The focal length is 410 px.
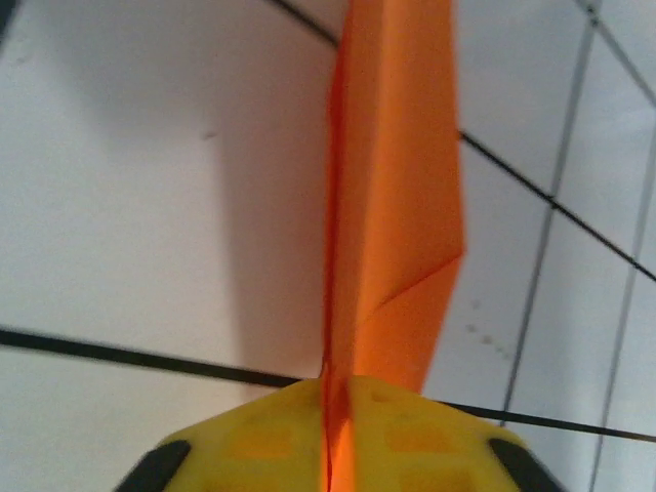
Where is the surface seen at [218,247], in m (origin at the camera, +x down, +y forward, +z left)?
(-0.001, 0.105, 0.028)

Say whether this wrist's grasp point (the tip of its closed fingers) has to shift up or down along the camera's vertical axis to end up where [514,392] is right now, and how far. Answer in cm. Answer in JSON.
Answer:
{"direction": "down", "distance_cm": 2.9}

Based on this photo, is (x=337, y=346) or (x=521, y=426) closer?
(x=337, y=346)

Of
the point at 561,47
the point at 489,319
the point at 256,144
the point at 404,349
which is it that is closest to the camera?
the point at 256,144

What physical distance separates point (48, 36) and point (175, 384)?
0.270 feet

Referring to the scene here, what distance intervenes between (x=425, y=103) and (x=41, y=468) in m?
0.148

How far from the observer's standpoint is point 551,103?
0.185 metres

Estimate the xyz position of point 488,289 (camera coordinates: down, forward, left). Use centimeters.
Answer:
(1.6, 16.6, -6.6)

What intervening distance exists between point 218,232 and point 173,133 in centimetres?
2.6

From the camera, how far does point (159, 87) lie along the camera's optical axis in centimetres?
9.5

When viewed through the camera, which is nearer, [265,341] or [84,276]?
[84,276]

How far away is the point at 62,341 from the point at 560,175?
20.7cm

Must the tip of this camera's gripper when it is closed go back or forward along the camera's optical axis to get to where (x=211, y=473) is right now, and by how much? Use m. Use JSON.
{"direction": "back", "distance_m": 0.035}

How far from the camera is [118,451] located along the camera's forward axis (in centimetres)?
9.4

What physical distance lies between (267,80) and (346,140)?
30mm

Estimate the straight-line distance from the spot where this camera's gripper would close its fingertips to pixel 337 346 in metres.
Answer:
0.034

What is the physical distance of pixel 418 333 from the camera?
0.146 m

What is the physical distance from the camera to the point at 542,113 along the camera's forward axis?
0.596 feet

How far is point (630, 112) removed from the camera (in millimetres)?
229

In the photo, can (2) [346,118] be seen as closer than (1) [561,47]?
Yes

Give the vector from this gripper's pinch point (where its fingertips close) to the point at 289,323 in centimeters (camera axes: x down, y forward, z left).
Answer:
(-1.3, 2.4, 1.3)

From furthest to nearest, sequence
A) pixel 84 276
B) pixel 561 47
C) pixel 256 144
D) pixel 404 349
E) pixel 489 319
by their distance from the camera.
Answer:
pixel 561 47 → pixel 489 319 → pixel 404 349 → pixel 256 144 → pixel 84 276

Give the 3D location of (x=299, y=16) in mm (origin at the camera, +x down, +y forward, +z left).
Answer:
(-66, 114, 8)

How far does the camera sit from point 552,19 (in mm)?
183

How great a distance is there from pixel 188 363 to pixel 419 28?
0.129 metres

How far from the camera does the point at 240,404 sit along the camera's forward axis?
11.0 centimetres

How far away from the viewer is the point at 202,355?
10.4 centimetres
